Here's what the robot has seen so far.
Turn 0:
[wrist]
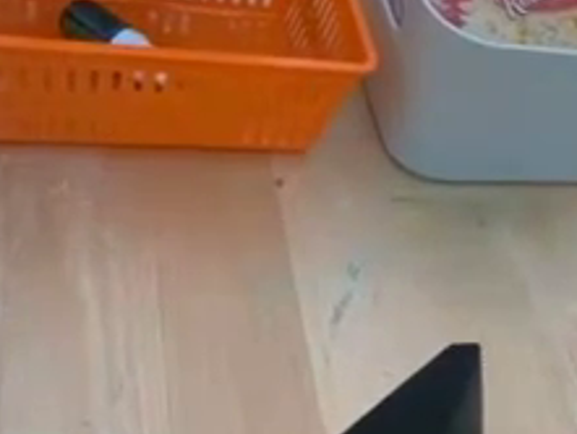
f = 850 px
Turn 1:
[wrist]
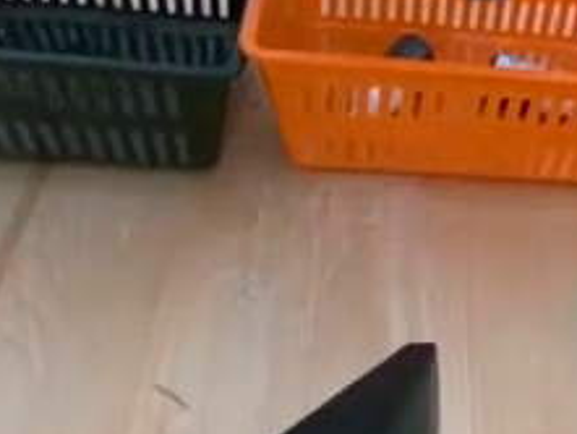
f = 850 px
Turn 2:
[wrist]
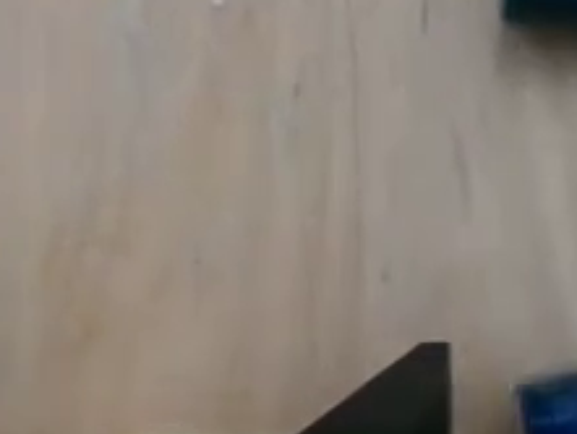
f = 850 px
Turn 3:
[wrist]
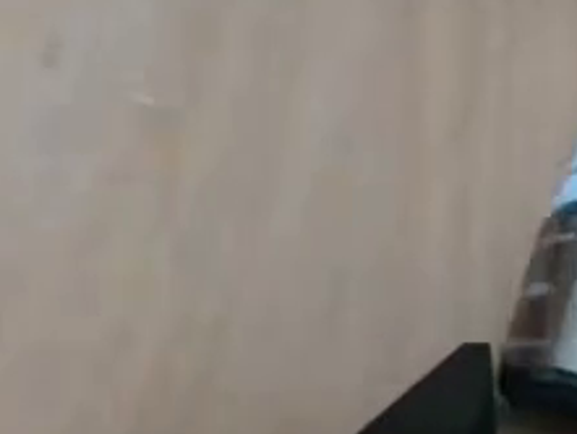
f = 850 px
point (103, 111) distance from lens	14.3 cm
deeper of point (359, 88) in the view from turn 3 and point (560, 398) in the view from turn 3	point (359, 88) in the view from turn 3
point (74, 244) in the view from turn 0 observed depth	30.6 cm
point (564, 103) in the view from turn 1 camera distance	25.9 cm
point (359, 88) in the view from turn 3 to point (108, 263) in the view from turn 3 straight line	4.5 cm
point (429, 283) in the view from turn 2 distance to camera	11.8 cm
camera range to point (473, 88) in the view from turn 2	12.4 cm
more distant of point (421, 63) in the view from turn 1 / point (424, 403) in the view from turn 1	point (421, 63) in the view from turn 1
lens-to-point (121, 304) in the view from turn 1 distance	26.4 cm
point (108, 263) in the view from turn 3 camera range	13.2 cm
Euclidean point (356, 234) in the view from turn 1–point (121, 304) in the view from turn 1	7.5 cm
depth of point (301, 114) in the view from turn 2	12.9 cm
